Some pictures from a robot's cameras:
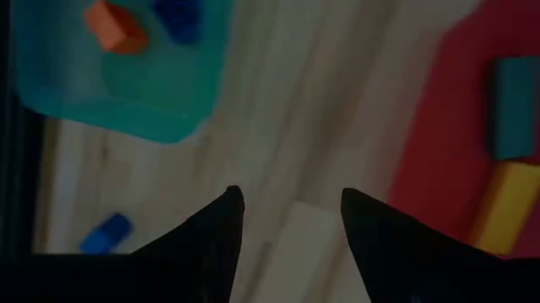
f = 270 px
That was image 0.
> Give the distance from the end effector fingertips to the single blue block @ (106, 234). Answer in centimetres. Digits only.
22.0
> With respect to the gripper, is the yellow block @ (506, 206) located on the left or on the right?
right
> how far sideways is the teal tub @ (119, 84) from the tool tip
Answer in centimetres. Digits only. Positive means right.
-14.6
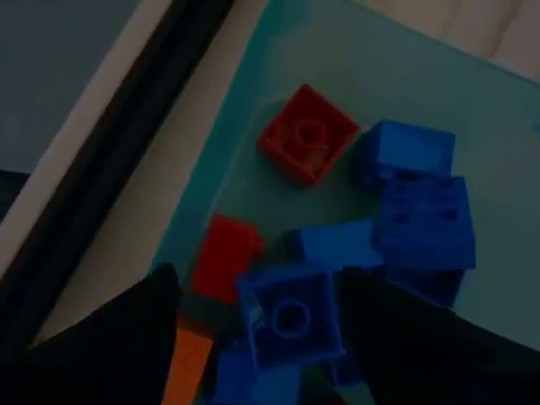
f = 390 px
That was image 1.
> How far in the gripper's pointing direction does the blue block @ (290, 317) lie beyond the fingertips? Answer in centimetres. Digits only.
2.6
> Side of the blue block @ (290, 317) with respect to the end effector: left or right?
right
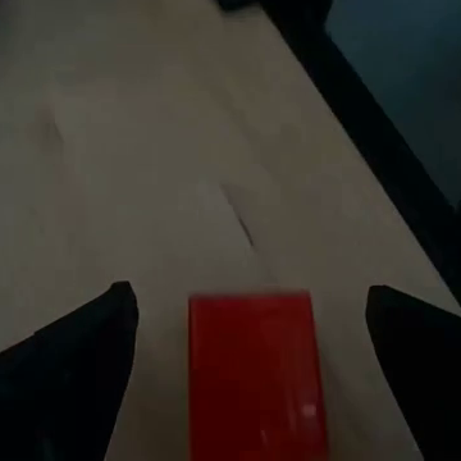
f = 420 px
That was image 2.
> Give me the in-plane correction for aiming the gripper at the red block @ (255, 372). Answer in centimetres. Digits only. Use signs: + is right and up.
(-0.2, -0.6)
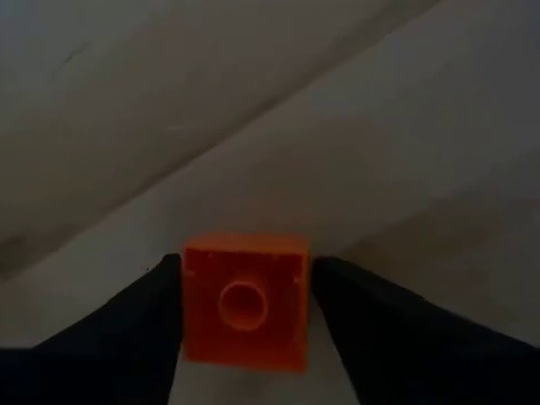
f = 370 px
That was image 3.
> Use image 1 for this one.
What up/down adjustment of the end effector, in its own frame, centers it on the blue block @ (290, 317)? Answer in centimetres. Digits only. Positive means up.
-2.8
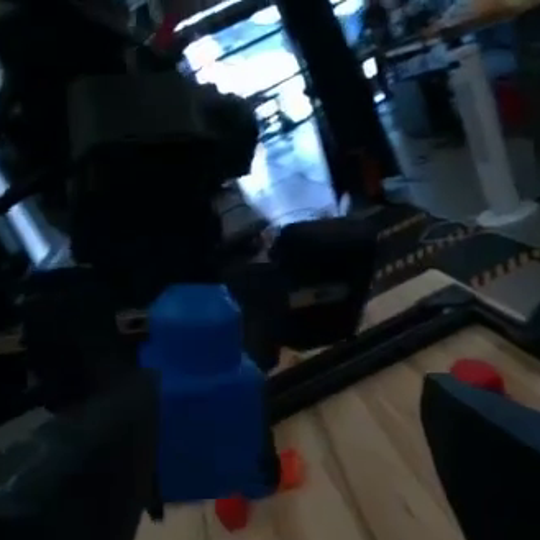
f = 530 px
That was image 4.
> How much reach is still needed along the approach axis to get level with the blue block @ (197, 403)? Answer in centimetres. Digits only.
2.7
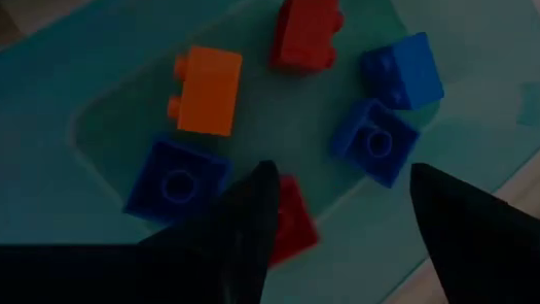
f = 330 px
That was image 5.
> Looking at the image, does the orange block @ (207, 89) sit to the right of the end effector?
no
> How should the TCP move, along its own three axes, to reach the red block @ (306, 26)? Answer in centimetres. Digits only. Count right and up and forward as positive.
(-1.6, 4.6, 4.2)
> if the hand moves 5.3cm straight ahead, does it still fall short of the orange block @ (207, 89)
no
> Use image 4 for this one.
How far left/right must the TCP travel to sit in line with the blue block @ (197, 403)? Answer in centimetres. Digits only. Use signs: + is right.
-2.4
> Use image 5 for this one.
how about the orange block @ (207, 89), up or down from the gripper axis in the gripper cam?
up
